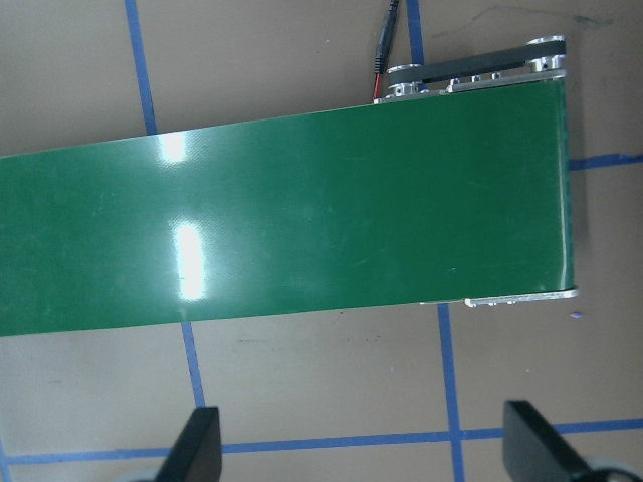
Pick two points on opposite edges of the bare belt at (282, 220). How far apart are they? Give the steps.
Physical span: about 14.6 cm
Opposite edges: (275, 118), (290, 313)
Apparent span = sqrt((290 - 275)^2 + (313 - 118)^2) = 196 px
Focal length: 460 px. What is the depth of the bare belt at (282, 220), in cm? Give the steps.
Distance from the camera = focal length * physical span / apparent span = 460 * 14.6 / 196 = 34.3 cm
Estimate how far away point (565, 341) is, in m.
0.409
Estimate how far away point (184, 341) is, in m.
0.451
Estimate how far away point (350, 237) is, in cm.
34.5
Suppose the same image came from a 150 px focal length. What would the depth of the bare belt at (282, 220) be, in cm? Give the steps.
Distance from the camera = focal length * physical span / apparent span = 150 * 14.6 / 196 = 11.2 cm
